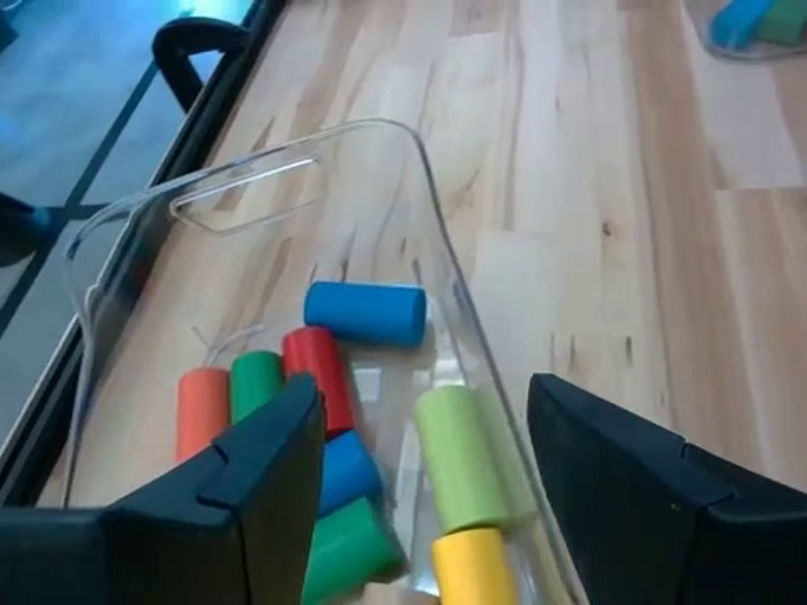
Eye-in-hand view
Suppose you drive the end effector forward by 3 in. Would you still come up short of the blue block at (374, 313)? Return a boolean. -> true
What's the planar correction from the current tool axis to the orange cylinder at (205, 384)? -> 0.10 m left; 0.08 m down
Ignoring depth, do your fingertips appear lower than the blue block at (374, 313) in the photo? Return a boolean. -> true
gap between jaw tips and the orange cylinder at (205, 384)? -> 0.20 m
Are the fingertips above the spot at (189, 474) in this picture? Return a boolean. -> true
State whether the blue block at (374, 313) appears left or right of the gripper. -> left
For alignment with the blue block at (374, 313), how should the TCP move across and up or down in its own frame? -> 0.01 m left; 0.04 m down
